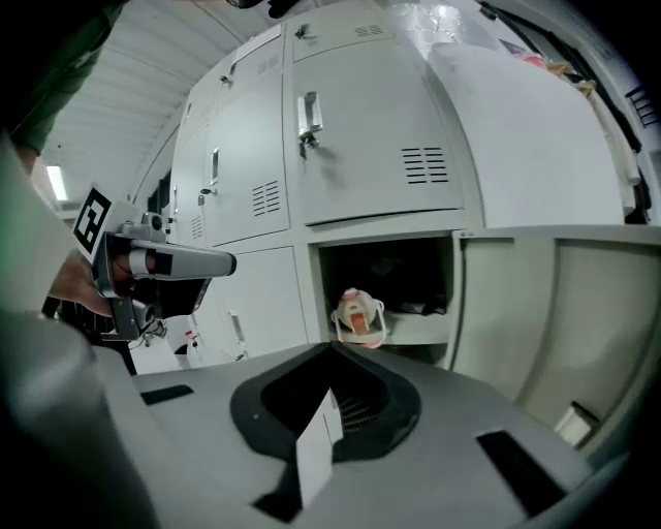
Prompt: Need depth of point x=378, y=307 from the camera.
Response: 330mm

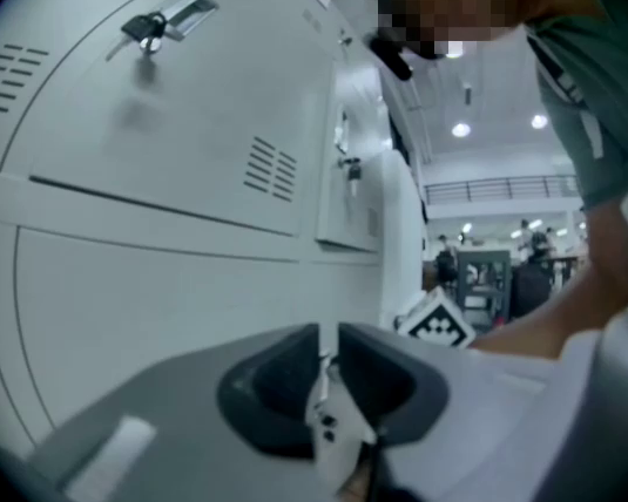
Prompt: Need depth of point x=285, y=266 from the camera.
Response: 206mm

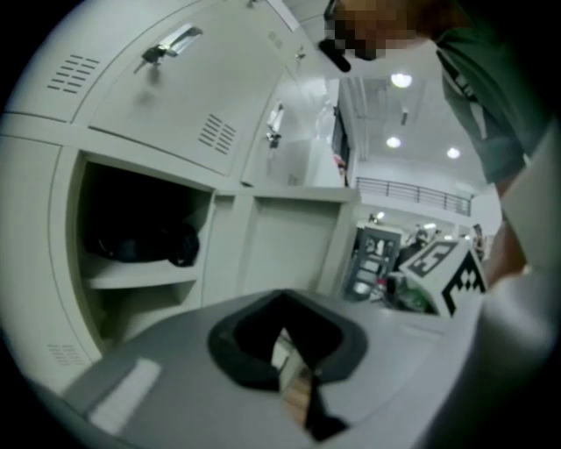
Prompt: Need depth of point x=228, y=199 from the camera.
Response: 224mm

